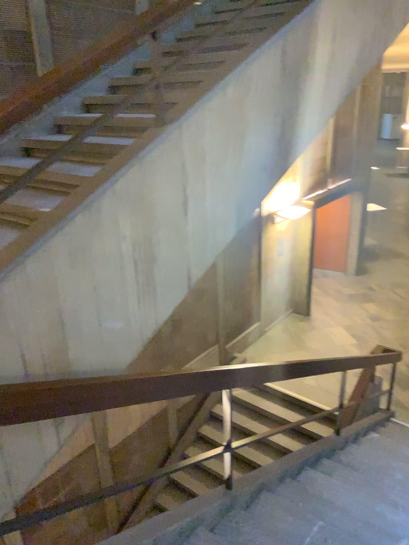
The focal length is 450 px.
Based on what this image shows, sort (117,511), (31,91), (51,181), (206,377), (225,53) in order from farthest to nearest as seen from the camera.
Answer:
(225,53) → (51,181) → (206,377) → (117,511) → (31,91)

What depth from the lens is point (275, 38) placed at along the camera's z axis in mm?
2518

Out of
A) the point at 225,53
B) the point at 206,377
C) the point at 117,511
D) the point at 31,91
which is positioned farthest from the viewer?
the point at 225,53

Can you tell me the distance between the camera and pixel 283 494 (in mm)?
2953

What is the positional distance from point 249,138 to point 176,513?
2.03 meters

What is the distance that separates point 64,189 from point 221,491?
6.61ft

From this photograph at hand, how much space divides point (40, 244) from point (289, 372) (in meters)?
1.91

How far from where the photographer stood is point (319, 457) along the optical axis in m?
3.69

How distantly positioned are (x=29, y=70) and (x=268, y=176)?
2400 millimetres

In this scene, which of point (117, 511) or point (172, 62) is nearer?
point (117, 511)

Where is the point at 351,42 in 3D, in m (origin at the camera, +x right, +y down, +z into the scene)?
(1.03, -1.57, 3.17)

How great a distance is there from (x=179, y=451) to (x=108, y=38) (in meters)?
1.87

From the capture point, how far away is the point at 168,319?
2258 mm

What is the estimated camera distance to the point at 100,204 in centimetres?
173

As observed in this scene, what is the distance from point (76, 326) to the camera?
1.76 m

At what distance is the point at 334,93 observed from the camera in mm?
3266

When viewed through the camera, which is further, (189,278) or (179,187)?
(189,278)

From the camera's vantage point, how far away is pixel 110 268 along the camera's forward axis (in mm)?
1840

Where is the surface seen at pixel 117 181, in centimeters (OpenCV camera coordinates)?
(-34, -33, 176)

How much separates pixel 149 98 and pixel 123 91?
305mm

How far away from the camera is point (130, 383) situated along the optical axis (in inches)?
70.9

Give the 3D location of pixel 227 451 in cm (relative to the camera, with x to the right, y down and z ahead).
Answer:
(14, 104, 254)

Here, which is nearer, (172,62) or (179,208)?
(179,208)
